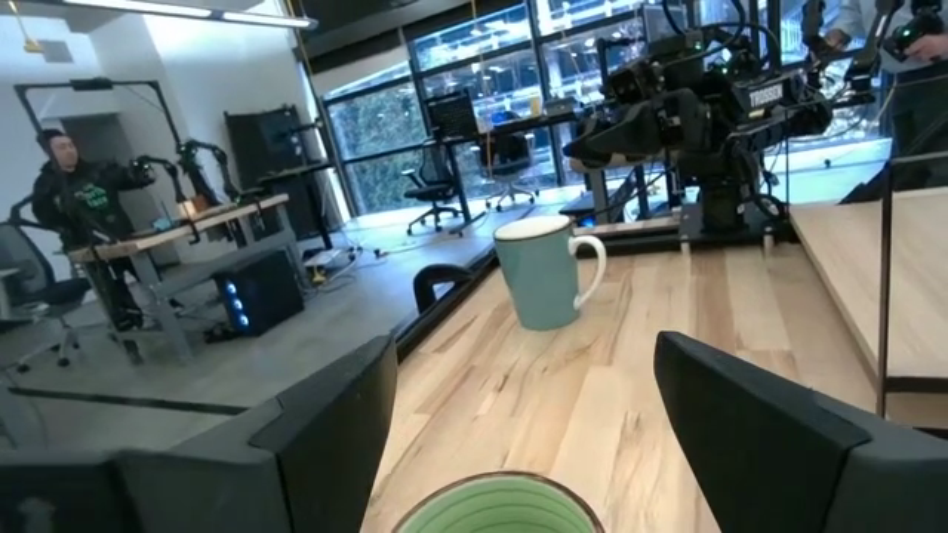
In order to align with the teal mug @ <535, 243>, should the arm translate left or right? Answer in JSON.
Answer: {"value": "right"}
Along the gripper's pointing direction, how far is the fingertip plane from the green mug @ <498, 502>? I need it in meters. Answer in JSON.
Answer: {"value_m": 0.062}
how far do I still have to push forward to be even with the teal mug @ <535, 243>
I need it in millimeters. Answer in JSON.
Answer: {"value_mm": 406}
